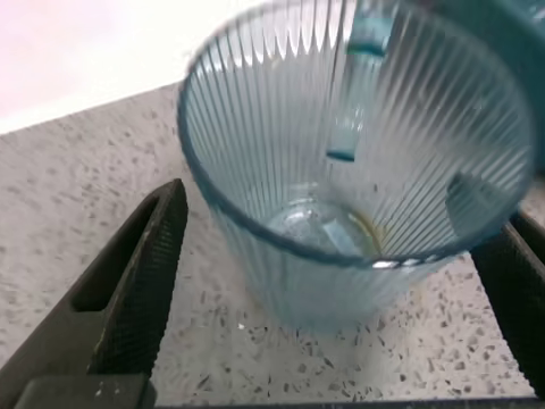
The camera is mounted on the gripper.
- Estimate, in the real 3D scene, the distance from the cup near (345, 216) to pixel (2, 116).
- Approximately 19.9 centimeters.
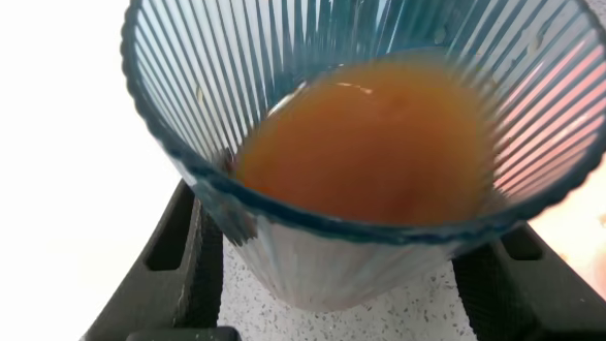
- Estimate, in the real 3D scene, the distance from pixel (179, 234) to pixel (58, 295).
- Approximately 39.9 centimeters.
